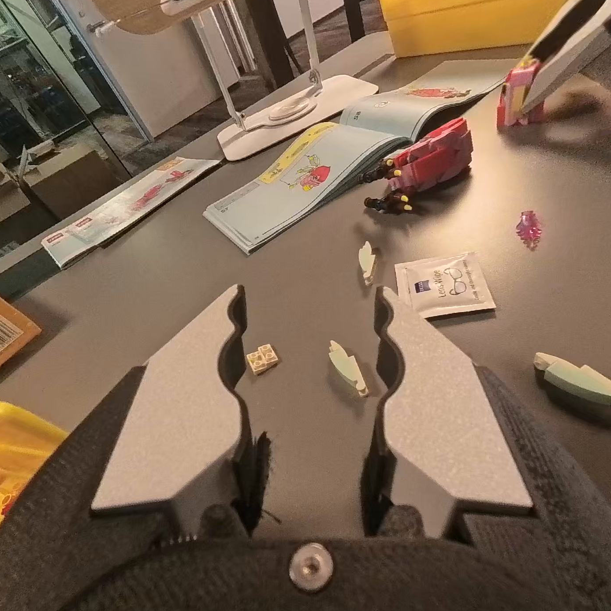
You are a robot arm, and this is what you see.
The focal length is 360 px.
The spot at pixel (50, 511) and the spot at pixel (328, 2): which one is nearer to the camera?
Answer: The spot at pixel (50, 511)
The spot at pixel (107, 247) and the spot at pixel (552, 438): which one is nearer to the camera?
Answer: The spot at pixel (552, 438)
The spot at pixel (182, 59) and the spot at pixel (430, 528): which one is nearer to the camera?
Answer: The spot at pixel (430, 528)
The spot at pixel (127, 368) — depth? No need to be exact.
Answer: About 26 cm
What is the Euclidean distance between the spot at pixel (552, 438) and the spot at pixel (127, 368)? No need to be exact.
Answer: About 26 cm
